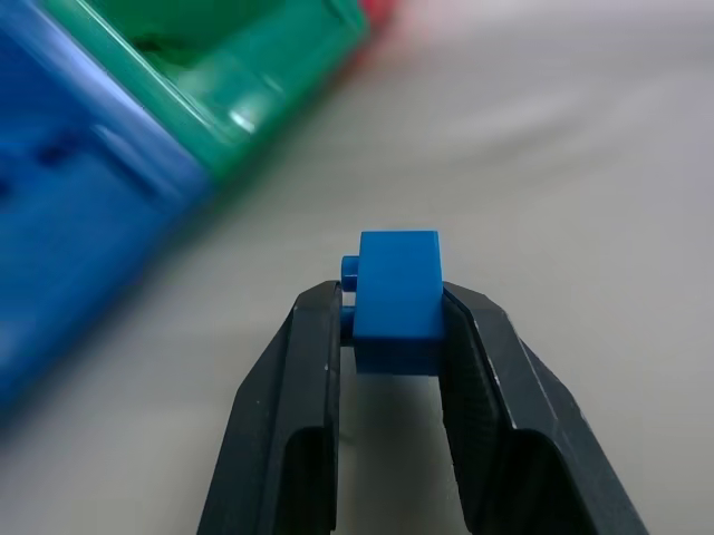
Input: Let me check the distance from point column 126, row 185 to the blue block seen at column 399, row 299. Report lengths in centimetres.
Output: 7.3
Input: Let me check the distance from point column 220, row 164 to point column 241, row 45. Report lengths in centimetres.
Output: 4.7
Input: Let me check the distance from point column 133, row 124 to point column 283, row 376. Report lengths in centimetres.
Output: 8.4
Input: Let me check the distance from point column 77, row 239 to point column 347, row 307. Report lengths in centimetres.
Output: 6.3
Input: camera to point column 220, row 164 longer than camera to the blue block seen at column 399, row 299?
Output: Yes
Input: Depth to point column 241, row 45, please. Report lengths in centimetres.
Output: 14.3
